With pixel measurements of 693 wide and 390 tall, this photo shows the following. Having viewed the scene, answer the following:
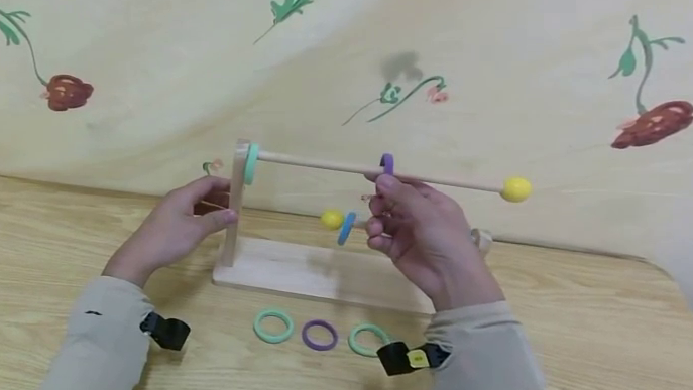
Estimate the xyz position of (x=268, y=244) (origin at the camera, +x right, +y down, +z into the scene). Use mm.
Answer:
(-96, 70, 599)

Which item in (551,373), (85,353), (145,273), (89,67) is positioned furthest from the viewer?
(551,373)

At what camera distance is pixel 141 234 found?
1.346ft

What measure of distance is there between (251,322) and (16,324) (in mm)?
259

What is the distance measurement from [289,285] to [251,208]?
0.144 metres

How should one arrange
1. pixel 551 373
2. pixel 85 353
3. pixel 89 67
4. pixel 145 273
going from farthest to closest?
pixel 551 373, pixel 89 67, pixel 145 273, pixel 85 353

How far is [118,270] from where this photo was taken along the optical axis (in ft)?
1.284

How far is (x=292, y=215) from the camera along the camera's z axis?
0.645 meters

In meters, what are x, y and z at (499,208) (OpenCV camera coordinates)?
(0.184, 0.020, 0.668)

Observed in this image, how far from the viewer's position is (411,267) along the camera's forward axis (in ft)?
1.485

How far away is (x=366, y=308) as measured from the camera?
0.576 meters

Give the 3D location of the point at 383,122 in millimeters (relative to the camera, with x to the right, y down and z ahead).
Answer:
(38, -89, 560)

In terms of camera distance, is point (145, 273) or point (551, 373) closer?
point (145, 273)

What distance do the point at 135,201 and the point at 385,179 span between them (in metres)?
0.363

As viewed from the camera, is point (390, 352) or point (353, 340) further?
point (353, 340)

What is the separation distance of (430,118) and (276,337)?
30.9cm

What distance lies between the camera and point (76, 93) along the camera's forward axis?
19.29 inches

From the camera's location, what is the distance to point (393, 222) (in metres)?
0.485

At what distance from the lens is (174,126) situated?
1.783 feet

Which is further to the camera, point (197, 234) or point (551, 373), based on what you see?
point (551, 373)

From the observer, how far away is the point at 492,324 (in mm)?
398

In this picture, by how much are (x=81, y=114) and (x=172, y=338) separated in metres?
0.313

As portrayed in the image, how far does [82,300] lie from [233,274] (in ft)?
0.655
